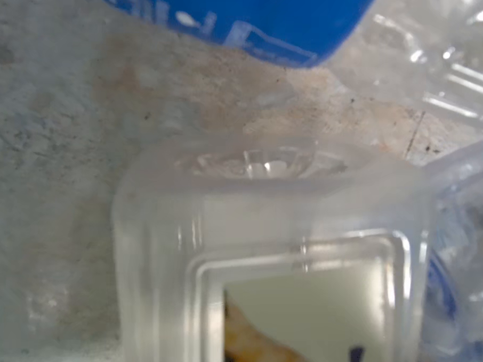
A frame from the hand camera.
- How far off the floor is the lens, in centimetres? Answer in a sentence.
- The camera is 10.6 centimeters above the floor.
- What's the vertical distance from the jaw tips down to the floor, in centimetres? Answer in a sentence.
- To bring its tips level with the floor, the hand must descend 2.7 centimeters.
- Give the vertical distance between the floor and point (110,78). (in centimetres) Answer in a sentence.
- Measured up from the floor, point (110,78) is at 0.0 centimeters.
